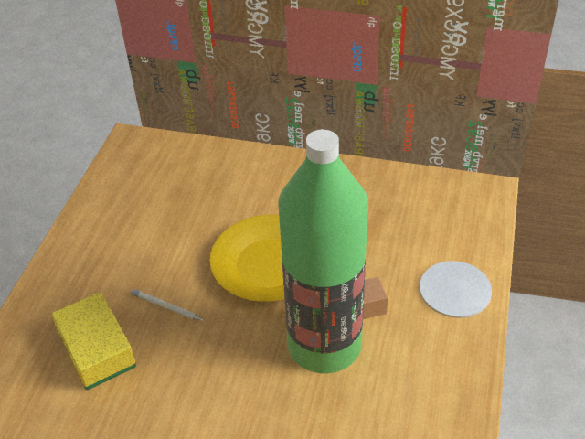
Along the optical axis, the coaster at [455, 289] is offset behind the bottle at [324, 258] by twenty-two centimetres.
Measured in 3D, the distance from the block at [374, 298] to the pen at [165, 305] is twenty-six centimetres.
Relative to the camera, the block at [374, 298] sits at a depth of ninety-seven centimetres.
